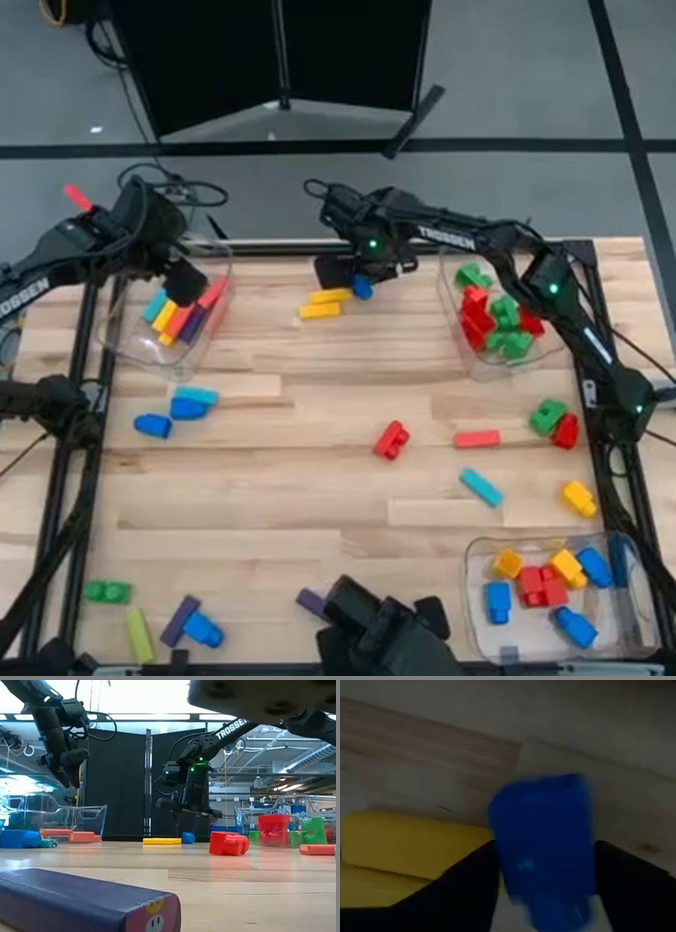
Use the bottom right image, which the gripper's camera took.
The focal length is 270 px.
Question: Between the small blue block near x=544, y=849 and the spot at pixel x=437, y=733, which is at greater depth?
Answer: spot at pixel x=437, y=733

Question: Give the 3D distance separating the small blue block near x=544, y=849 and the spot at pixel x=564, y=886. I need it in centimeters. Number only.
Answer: 1.5

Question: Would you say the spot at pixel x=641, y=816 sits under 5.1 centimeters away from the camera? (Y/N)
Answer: N

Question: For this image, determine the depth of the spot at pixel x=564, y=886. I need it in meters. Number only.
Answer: 0.091

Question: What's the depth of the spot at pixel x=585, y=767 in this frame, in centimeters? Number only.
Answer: 10.9

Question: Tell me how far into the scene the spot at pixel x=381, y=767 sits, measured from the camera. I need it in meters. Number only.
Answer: 0.128

